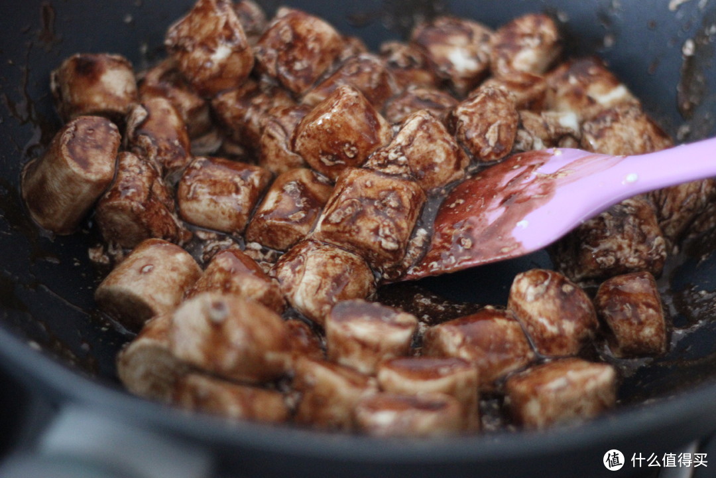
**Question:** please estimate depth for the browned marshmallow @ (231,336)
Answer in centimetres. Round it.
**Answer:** 23

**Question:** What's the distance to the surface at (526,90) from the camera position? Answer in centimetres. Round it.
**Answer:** 34

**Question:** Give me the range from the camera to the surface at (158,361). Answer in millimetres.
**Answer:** 249

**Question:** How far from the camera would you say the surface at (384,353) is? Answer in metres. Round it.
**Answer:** 0.25

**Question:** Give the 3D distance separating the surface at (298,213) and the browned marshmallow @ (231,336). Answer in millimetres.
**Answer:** 78

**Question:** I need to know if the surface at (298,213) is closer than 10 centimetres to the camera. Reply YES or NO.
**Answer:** NO

